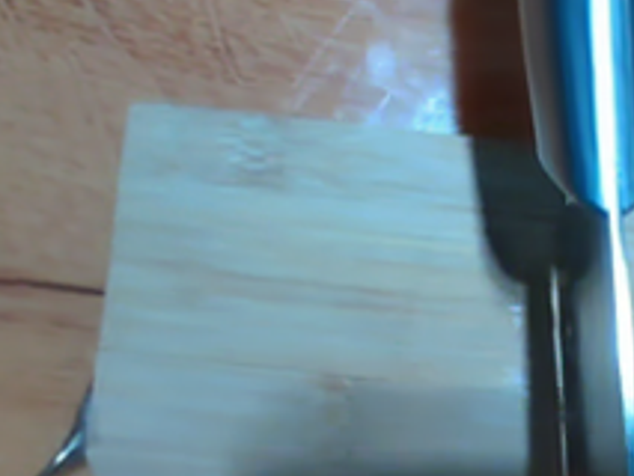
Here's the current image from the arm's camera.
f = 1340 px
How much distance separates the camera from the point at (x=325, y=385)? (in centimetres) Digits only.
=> 28.6
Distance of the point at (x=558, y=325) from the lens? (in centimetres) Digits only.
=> 28.4
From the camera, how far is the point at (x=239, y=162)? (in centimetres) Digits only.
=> 29.1
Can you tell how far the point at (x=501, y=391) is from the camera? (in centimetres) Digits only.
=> 28.4
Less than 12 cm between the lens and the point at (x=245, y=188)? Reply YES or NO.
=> NO.
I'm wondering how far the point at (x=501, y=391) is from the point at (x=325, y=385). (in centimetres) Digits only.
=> 3.7
